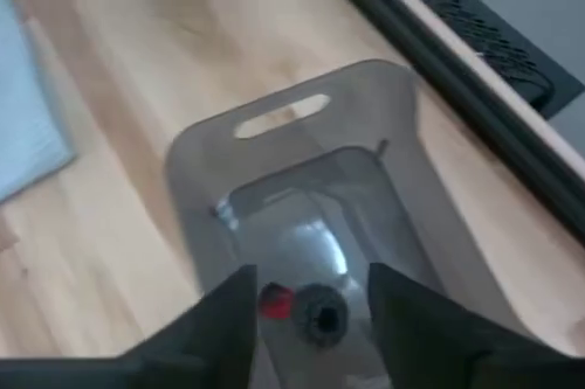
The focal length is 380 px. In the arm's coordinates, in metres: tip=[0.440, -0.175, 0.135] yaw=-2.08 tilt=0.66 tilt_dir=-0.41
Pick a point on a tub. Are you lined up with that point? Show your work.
Tub: pixel (300, 210)
Going straight down, the gripper lands at: (310, 305)
Gap right in the image ≈ -0.006 m
Gap up in the image ≈ 0.066 m
Image right, in the arm's axes = (cos(yaw), sin(yaw)) = (cos(-2.08), sin(-2.08)) = (-0.487, -0.873)
Image up, in the arm's axes = (-sin(yaw), cos(yaw)) = (0.873, -0.487)
Move = gap right × image right + gap up × image up = -0.006 × (-0.487, -0.873) + 0.066 × (0.873, -0.487) = (0.061, -0.027) m
New position = tip + move = (0.440, -0.175) + (0.061, -0.027) = (0.501, -0.202) m
Distance to move = √(0.061² + (-0.027)²) = 0.067 m
Lined up (within 0.02 m)? 0.067 ≥ 0.02, so no
